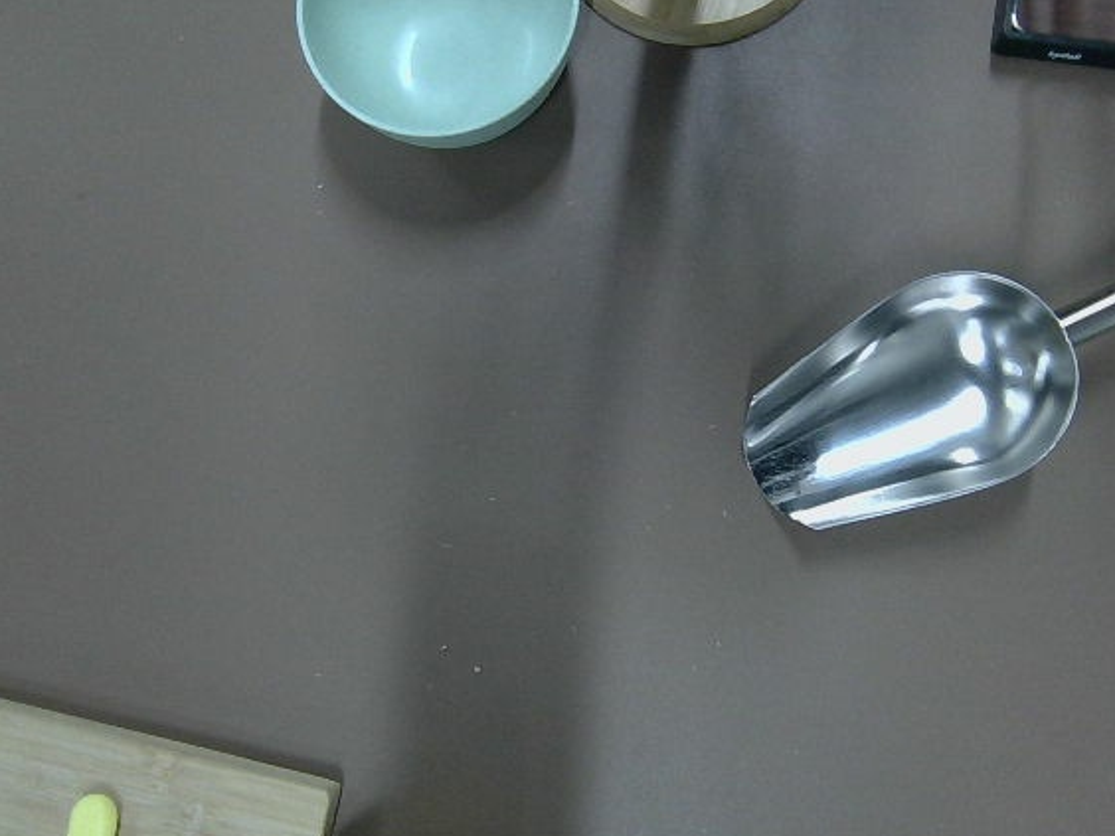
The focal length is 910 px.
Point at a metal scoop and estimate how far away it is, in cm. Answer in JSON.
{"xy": [943, 394], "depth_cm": 41.9}
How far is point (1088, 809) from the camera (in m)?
0.419
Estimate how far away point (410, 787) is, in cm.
44.1
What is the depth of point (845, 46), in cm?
46.7
